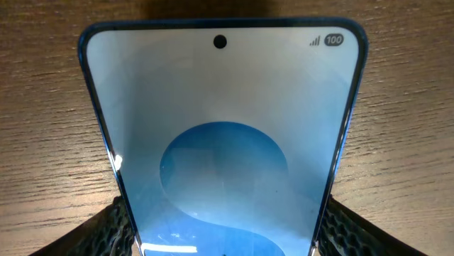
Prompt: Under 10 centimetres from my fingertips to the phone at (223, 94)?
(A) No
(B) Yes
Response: (B)

